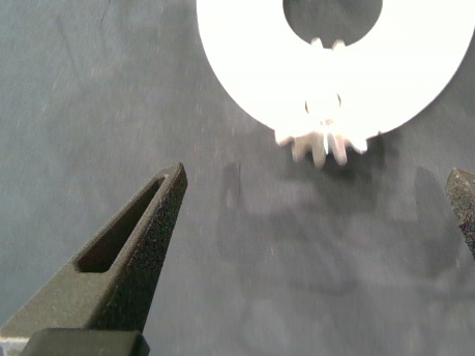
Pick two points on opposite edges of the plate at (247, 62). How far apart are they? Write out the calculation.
True size ≈ 12.1 cm
Edge pixels: (215, 75), (453, 75)
Apparent size = 453 - 215 = 238 px
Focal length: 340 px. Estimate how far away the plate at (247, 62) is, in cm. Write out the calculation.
Distance from the camera = focal length × true size / apparent size = 340 × 12.1 / 238 = 17.3 cm
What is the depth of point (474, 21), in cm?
16.2
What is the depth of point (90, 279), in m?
0.074
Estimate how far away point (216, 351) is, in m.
0.201
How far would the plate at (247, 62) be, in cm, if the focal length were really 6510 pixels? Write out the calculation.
Distance from the camera = focal length × true size / apparent size = 6510 × 12.1 / 238 = 331.0 cm
